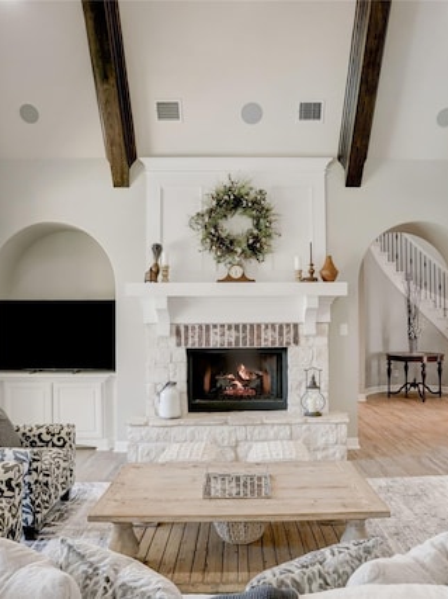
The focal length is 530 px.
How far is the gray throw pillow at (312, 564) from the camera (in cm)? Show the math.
Endpoints: (244, 590), (389, 546)
Real size ≈ 38.6 cm
Size in pixels = √((389 − 244)² + (590 − 546)²) = 152 px
Distance from the camera = focal length × real size / size in pixels = 530 × 38.6 / 152 = 134.6 cm
